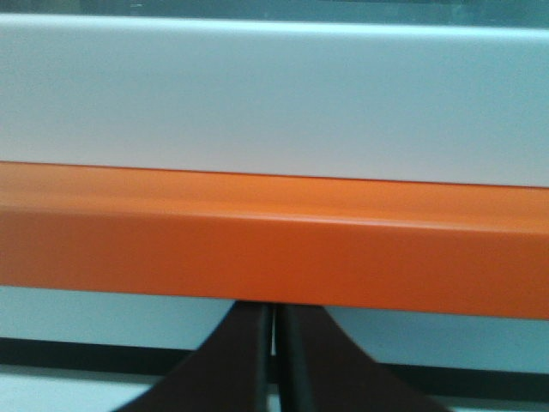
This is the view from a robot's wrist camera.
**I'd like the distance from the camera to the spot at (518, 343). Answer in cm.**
Around 16 cm.

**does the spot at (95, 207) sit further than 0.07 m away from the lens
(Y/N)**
Y

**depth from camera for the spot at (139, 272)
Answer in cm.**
Looks like 10 cm.

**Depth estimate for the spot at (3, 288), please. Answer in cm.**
16 cm from the camera.

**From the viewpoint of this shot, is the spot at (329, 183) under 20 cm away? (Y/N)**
Y

